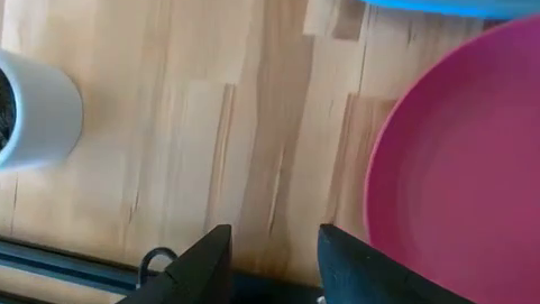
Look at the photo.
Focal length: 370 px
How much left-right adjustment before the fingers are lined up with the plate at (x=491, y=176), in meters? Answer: Measured left/right from the fingertips, the plate at (x=491, y=176) sits 0.177 meters right.
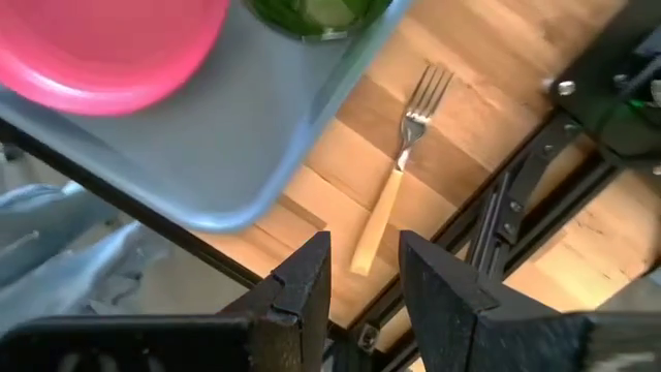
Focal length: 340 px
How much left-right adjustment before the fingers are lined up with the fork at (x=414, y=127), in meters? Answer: Measured left/right from the fingertips, the fork at (x=414, y=127) sits 0.057 meters right.
